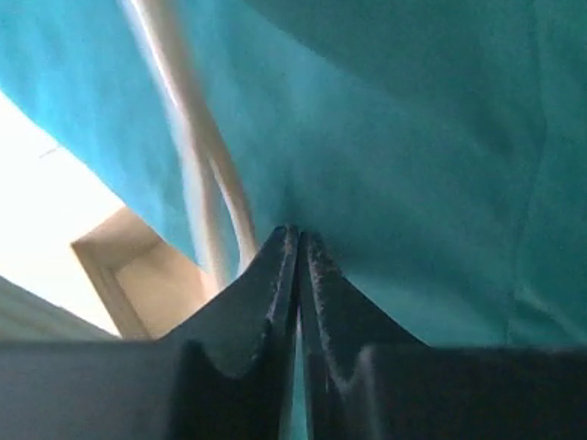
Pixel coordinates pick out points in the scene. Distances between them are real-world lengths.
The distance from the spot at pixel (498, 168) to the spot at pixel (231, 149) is 67 mm.
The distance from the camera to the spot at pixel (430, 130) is 127 mm.
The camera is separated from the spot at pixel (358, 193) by 143 mm.
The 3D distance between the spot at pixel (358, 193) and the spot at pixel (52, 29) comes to 98 mm.
